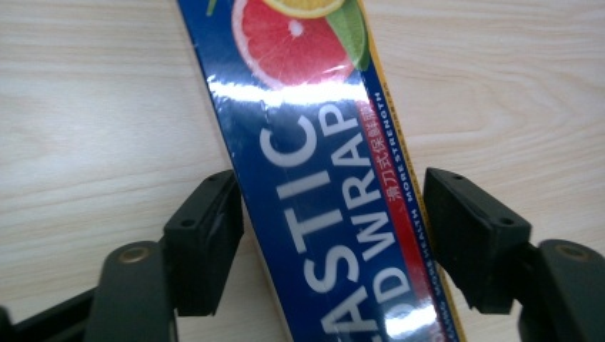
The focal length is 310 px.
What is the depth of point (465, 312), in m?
0.160
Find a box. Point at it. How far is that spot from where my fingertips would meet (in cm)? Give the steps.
Where the fingertips would meet: at (329, 191), depth ~ 11.4 cm
Box: at (286, 52), depth ~ 8.3 cm
Forward = object depth - fingertip depth = 8.3 - 11.4 = -3.1 cm
Right of the fingertips ~ -1.4 cm
Down from the fingertips ~ -3.9 cm
Total distance = sqrt(forward**2 + right**2 + down**2) = sqrt((-3.1)**2 + (-1.4)**2 + (-3.9)**2) = 5.2 cm
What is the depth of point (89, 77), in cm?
11.4
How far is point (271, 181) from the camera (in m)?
0.081
